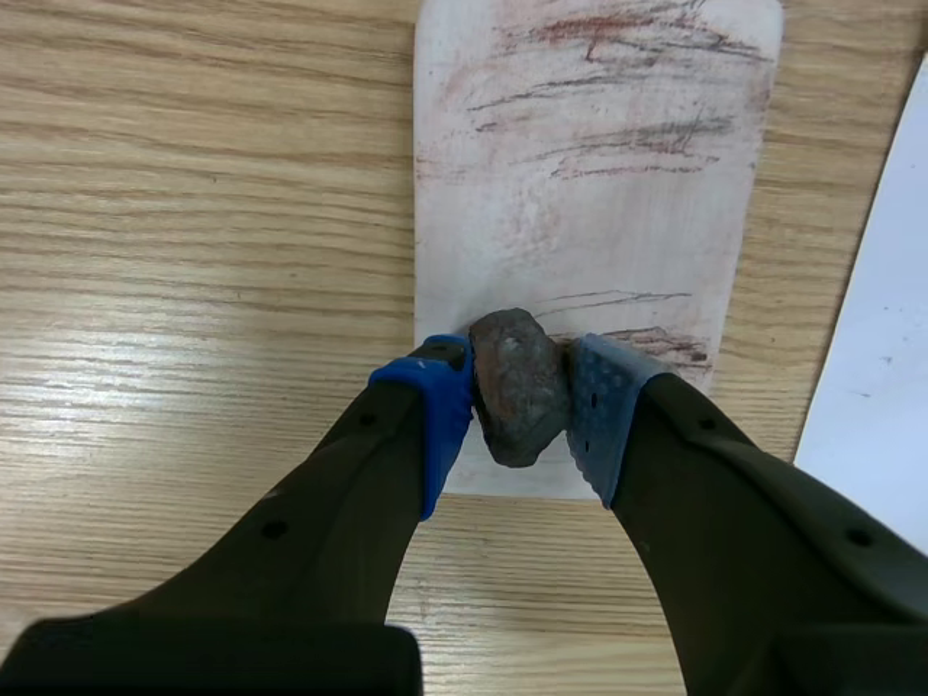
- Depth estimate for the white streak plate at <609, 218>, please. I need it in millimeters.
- 99 millimeters
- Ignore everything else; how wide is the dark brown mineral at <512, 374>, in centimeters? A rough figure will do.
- 2 centimeters
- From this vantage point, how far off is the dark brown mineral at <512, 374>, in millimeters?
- 117 millimeters
